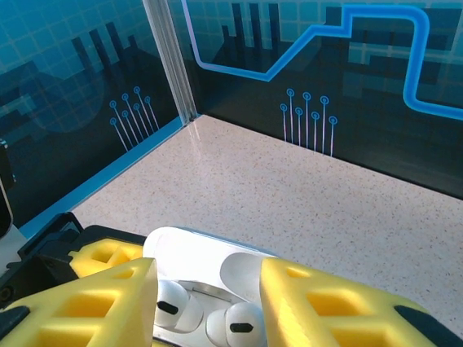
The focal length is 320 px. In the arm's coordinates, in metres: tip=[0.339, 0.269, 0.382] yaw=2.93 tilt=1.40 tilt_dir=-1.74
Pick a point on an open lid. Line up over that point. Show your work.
Open lid: pixel (194, 245)
Where the gripper would land: (221, 310)
Error right in the picture ≈ -0.009 m
Error up in the picture ≈ 0.023 m
Picture right, in the arm's axes = (cos(yaw), sin(yaw)) = (cos(2.93), sin(2.93)) = (-0.978, 0.210)
Picture up, in the arm's axes = (-sin(yaw), cos(yaw)) = (-0.210, -0.978)
Move = error right * picture right + error up * picture up = -0.009 * (-0.978, 0.210) + 0.023 * (-0.210, -0.978) = (0.004, -0.024) m
Goal = tip + move = (0.339, 0.269) + (0.004, -0.024) = (0.343, 0.245) m
Length of the move = sqrt(0.004^2 + (-0.024)^2) = 0.024 m
Lined up already (within 0.02 m)? 0.024 >= 0.02, so no
